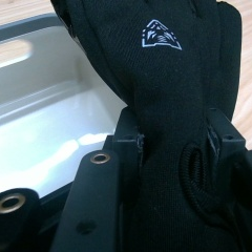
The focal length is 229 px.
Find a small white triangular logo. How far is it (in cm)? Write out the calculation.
Location: (160, 36)
Opposite edges: (141, 32), (174, 35)
Apparent size = √((174 - 141)² + (35 - 32)²) = 33 px
True size ≈ 1.4 cm
Depth = focal length · true size / apparent size = 229 · 1.4 / 33 = 9.7 cm
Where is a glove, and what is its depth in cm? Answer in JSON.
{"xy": [162, 73], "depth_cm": 9.4}
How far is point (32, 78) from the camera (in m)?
0.249
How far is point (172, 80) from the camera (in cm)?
9.3
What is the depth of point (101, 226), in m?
0.051
